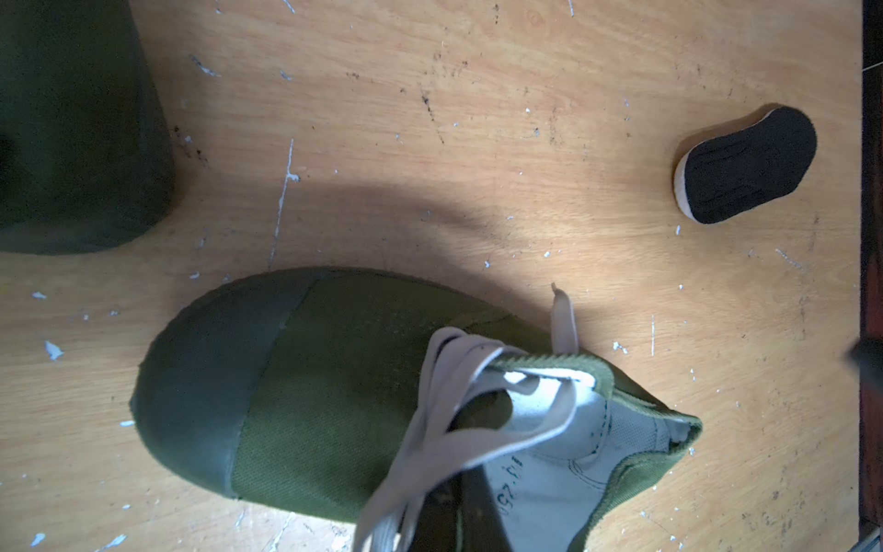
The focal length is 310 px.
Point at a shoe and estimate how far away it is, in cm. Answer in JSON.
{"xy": [332, 389], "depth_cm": 12.3}
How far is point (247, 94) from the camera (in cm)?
14.5
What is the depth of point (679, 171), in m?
0.255
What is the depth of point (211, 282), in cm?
14.2
